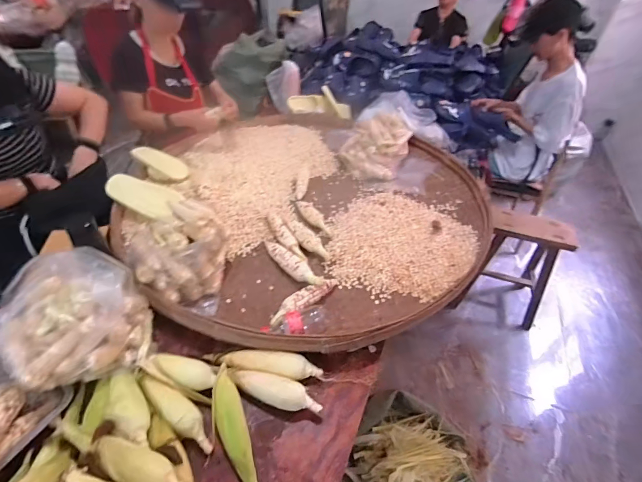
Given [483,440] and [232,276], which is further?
[483,440]

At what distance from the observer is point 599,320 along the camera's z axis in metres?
1.854

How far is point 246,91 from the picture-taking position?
7.949 feet

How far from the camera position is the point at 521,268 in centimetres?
211.8

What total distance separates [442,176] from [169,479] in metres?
1.328

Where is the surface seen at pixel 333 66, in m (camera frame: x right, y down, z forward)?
(0.072, -0.988, 2.010)

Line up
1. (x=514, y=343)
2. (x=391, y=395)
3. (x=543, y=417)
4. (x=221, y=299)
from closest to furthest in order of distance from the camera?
(x=221, y=299), (x=391, y=395), (x=543, y=417), (x=514, y=343)

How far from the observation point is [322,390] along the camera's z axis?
2.585 ft

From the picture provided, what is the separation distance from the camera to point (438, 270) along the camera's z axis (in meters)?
1.039

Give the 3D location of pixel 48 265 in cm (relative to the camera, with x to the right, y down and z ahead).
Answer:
(-58.1, 5.3, 75.7)

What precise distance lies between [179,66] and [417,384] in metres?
1.667

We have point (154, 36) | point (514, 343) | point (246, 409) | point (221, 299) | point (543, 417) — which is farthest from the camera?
point (514, 343)

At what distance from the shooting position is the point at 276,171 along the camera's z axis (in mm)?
1388

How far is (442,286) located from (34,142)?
1.343m

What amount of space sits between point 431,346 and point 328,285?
1.320 m

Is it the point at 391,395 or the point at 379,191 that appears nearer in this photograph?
the point at 391,395

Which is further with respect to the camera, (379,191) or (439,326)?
(439,326)

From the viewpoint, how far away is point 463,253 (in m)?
1.122

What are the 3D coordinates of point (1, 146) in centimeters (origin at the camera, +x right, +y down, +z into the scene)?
(-95.3, -28.2, 105.9)

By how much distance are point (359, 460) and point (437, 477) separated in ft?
0.763

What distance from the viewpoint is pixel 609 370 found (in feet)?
5.543

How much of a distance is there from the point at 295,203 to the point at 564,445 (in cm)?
145.1

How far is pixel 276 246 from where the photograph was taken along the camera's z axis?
104.0cm
